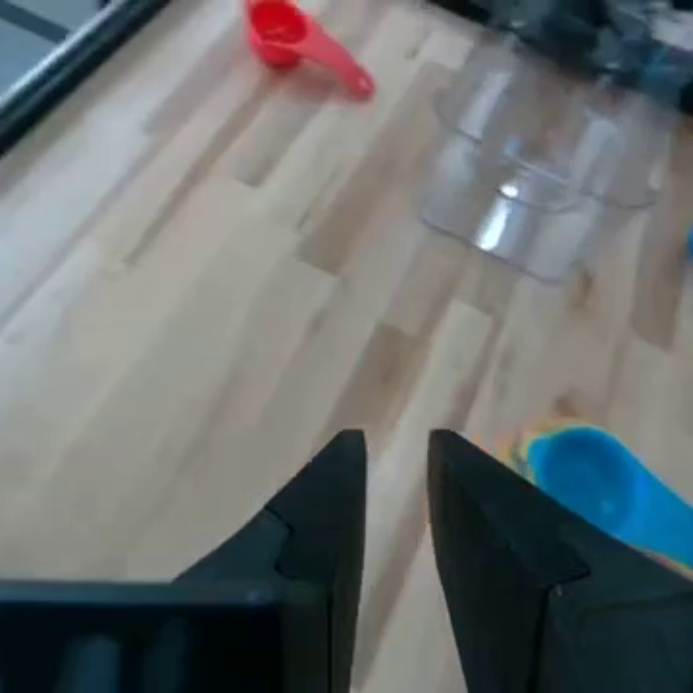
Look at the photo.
Query: Is the light blue cup at (588, 472) left or right of the gripper, and by how much, in metres? No need to be exact.
Result: 0.13 metres to the right
Query: tcp to the light blue cup at (588, 472) along the approach axis, how far
Report lengths in metres. No need to be exact.
Result: 0.23 metres
Query: tell me up or down in the wrist image to point at the light blue cup at (588, 472)
Result: down
